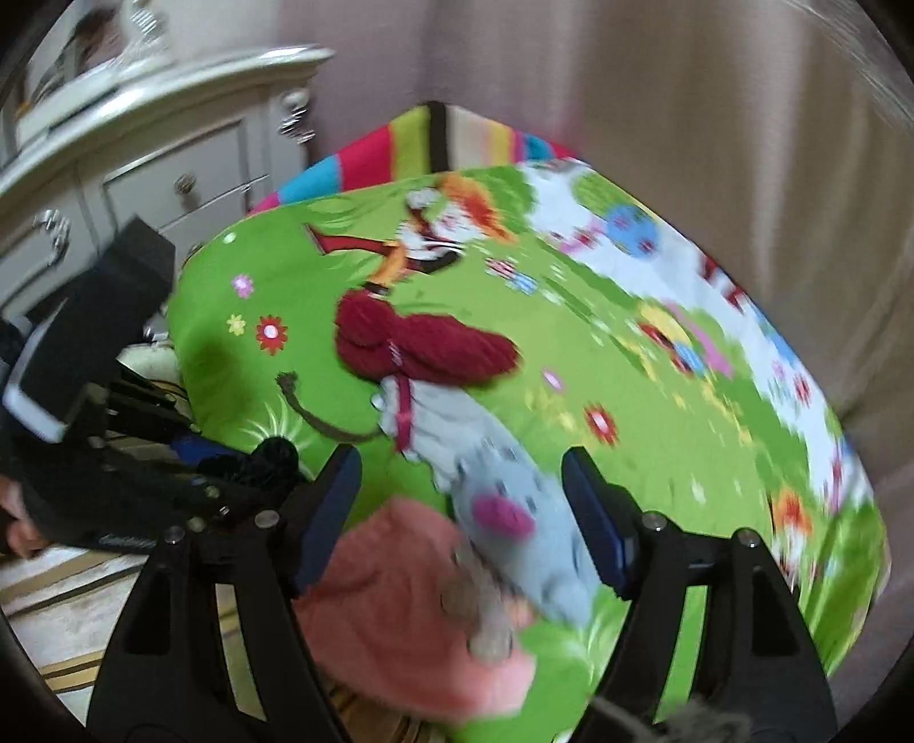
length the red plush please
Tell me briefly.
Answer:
Looks like 110 mm.
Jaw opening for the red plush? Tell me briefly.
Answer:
Best guess: 45 mm.
